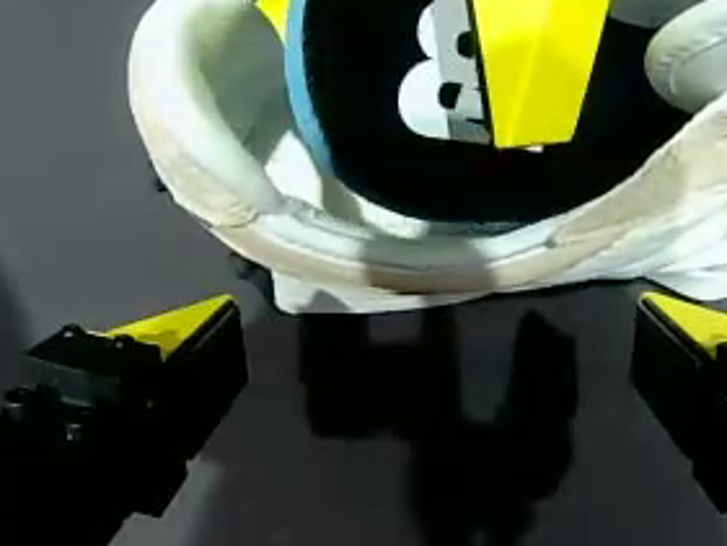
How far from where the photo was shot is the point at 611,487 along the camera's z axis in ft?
0.603

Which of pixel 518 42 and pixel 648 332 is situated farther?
pixel 648 332

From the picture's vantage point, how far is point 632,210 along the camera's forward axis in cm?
9.8

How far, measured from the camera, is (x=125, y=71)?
217 mm

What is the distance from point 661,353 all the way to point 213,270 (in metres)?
0.158

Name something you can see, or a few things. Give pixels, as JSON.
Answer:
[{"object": "dark foam insole", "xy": [379, 99]}]

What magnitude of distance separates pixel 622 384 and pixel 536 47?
0.514 ft

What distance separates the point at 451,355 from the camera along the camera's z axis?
0.637 feet

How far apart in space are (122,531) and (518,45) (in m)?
0.236

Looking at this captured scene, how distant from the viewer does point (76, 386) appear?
73 millimetres

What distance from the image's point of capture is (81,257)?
213mm

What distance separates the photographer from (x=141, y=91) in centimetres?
9.3

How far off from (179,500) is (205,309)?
0.434 feet

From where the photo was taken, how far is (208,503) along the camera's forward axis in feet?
0.658

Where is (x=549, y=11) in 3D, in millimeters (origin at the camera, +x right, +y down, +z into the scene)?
(25, -35, 65)

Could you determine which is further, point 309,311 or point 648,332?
point 309,311

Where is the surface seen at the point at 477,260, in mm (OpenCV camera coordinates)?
(23, -2, 111)
